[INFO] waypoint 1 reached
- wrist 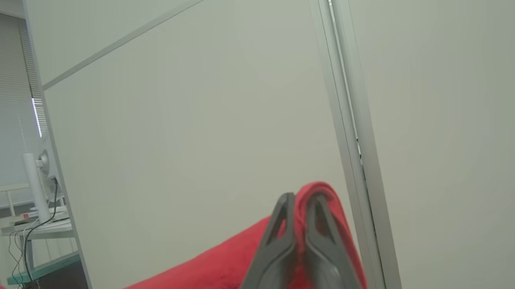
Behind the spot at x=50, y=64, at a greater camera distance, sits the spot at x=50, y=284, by 26.7 in.
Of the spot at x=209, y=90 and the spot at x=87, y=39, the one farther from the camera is the spot at x=87, y=39.
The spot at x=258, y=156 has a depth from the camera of 26.5 in.
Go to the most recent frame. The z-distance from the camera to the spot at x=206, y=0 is 28.9 in.
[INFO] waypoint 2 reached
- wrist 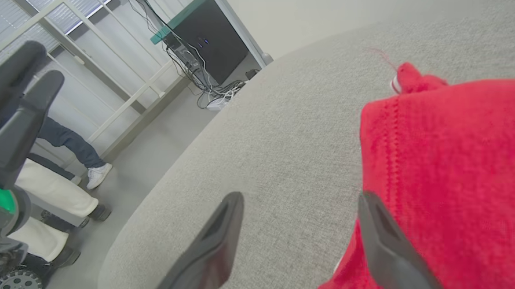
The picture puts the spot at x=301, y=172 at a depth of 8.9 in.
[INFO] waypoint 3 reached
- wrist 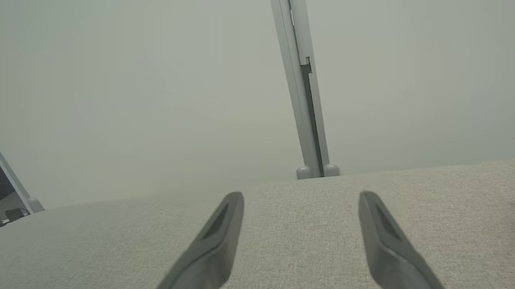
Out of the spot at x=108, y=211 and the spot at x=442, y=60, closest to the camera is the spot at x=108, y=211.
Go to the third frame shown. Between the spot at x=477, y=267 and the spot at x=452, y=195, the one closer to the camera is the spot at x=477, y=267.
